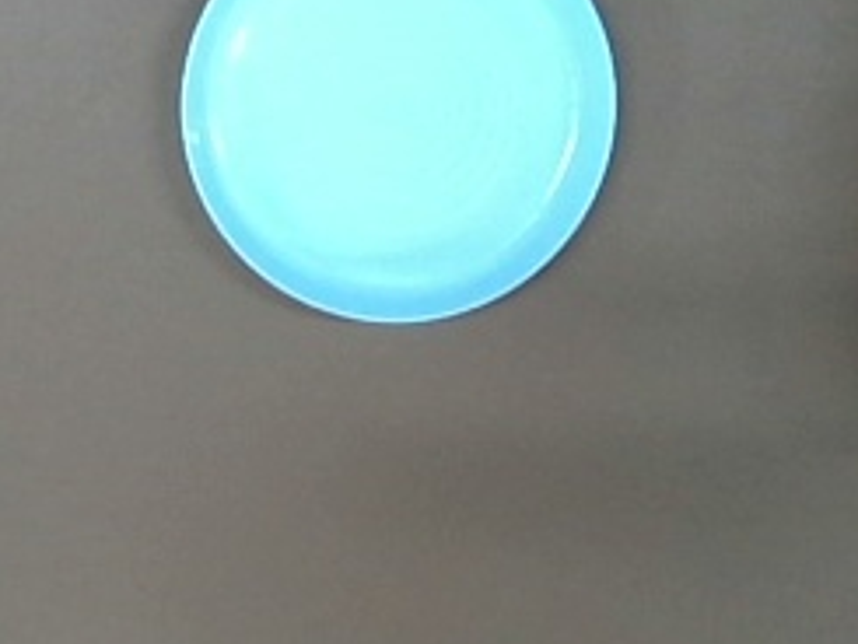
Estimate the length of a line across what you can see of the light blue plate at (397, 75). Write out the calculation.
True size ≈ 18.7 cm
Opposite edges: (183, 105), (618, 105)
Size in pixels = 618 − 183 = 435 px
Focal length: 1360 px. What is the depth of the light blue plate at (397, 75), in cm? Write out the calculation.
Depth = focal length × true size / size in pixels = 1360 × 18.7 / 435 = 58.5 cm
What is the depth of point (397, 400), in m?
0.617
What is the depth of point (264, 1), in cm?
58.8
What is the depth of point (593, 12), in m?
0.578
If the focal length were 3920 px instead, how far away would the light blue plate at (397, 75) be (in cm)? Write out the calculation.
Depth = focal length × true size / size in pixels = 3920 × 18.7 / 435 = 168.5 cm
